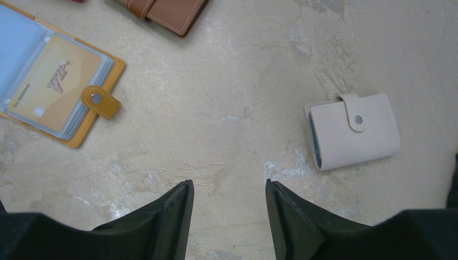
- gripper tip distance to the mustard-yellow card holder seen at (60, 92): 203 millimetres.
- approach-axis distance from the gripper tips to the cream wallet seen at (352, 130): 111 millimetres.
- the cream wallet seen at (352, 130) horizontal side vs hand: Right.
